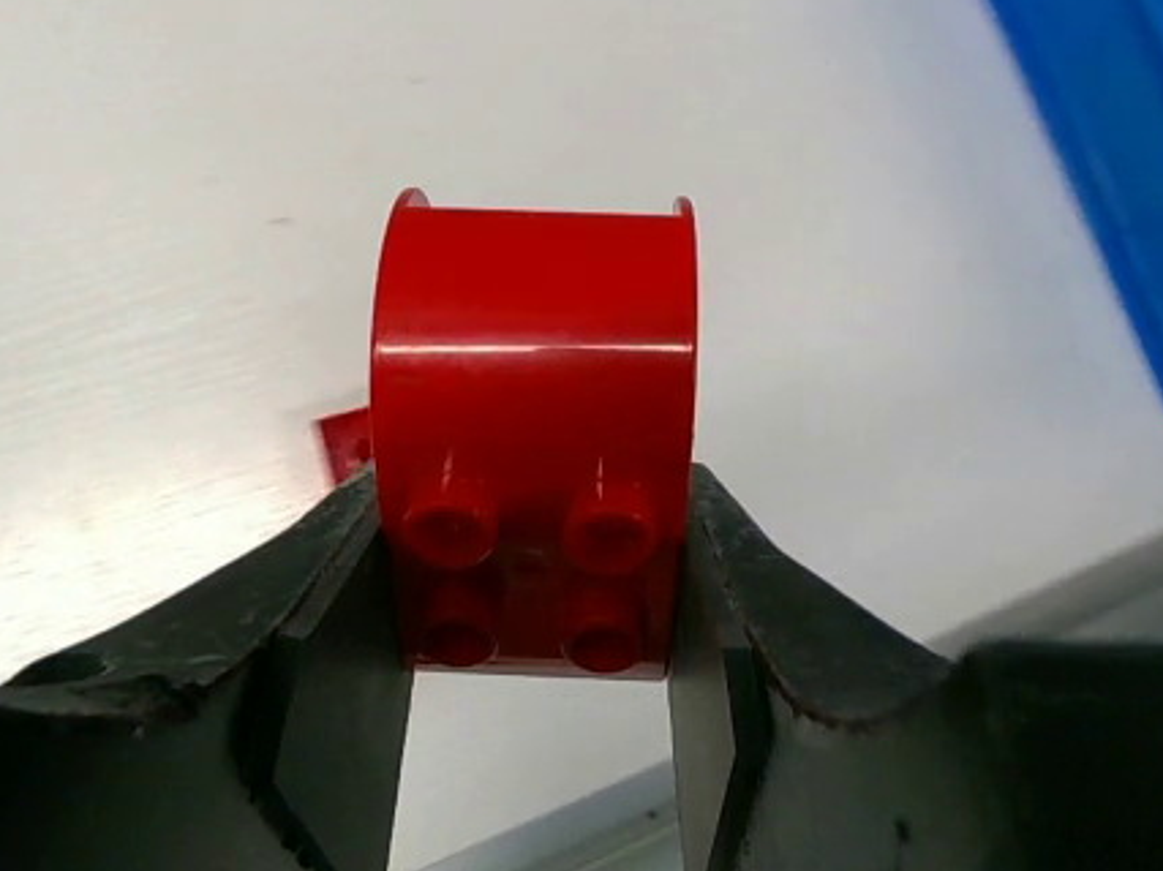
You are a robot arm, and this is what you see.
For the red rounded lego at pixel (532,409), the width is 1.3 inches.
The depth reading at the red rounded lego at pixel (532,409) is 4.2 inches.
